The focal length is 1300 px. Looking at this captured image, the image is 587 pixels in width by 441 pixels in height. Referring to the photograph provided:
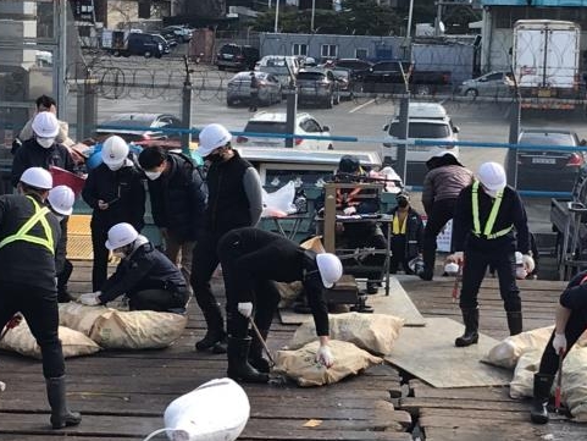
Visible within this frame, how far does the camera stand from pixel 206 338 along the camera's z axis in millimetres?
10309

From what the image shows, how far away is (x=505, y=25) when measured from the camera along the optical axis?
4946cm

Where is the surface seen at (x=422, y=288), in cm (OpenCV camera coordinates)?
(130, 69, 1307)

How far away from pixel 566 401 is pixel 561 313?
80 cm

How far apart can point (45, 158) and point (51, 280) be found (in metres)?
3.68

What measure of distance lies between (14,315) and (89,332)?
2033 mm

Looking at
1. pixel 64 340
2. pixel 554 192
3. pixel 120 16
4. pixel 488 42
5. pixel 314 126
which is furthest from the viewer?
pixel 120 16

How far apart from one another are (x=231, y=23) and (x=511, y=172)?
184ft

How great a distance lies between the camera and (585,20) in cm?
4764

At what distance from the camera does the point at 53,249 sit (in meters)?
8.06

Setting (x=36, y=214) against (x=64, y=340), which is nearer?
(x=36, y=214)

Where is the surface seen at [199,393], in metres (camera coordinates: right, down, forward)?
(-0.58, 1.07, 8.00)

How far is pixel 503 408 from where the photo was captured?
9.01 meters

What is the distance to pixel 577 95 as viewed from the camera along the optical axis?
32028 millimetres

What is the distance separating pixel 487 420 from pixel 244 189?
254 cm

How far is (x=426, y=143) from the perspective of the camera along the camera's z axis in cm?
1801

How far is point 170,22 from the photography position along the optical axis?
75795mm

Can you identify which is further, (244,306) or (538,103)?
(538,103)

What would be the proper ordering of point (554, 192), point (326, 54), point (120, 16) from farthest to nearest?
point (120, 16), point (326, 54), point (554, 192)

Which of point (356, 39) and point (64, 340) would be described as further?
point (356, 39)

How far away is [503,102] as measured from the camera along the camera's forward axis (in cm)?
2176

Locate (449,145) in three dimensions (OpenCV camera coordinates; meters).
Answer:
(2.20, -1.05, 18.42)

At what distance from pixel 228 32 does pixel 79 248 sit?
183 ft
